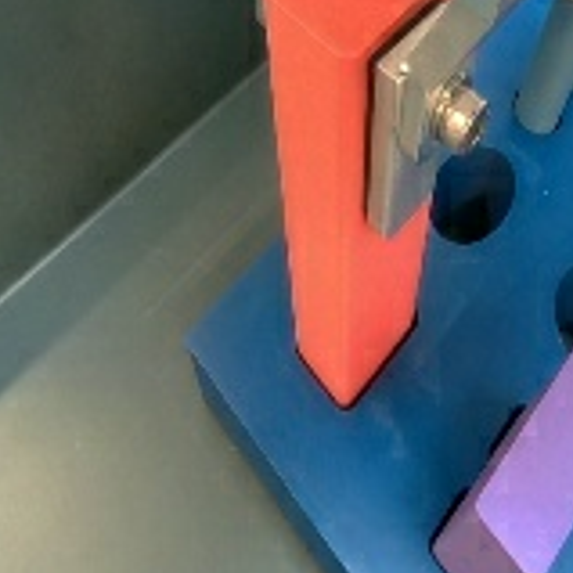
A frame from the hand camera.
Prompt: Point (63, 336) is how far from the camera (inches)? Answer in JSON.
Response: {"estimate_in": 10.4}

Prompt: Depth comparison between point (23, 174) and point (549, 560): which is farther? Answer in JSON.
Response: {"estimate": "point (23, 174)"}

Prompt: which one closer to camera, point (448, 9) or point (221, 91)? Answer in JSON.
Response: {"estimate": "point (448, 9)"}

